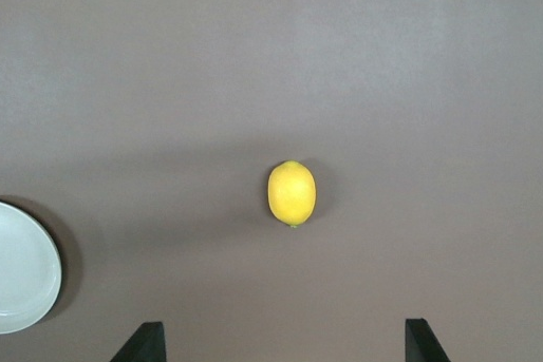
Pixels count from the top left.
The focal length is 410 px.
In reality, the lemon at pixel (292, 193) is 6 cm wide.
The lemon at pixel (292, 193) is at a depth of 51 cm.
